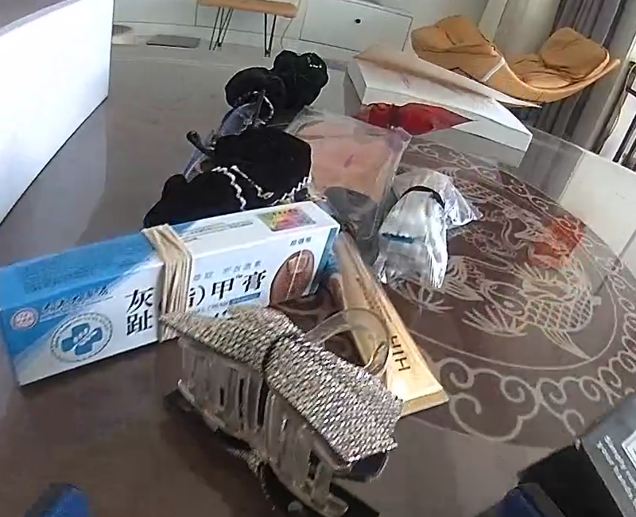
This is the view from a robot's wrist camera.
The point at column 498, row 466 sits 18.2 cm from the camera.
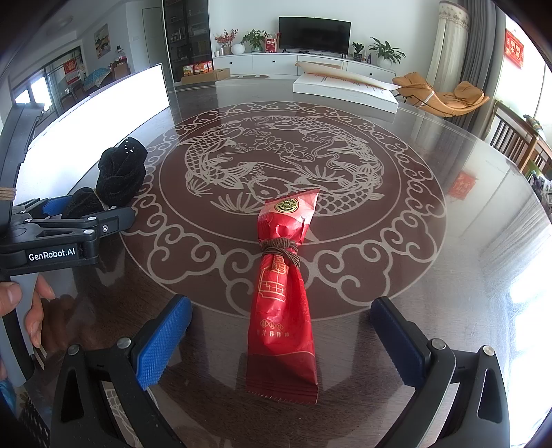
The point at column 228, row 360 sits 9.5 cm from the camera.
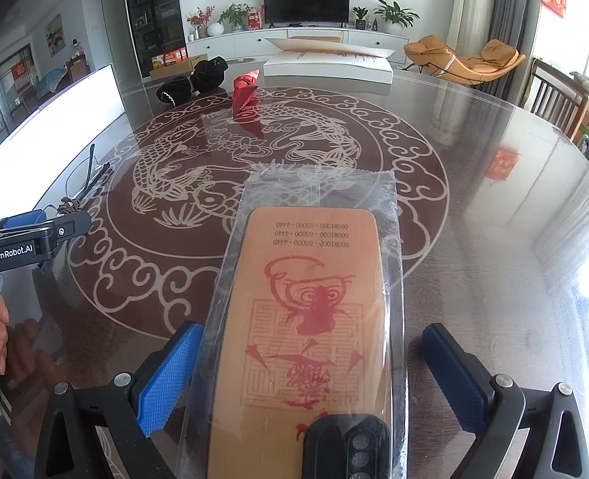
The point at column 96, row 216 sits 17.4 cm from the camera.
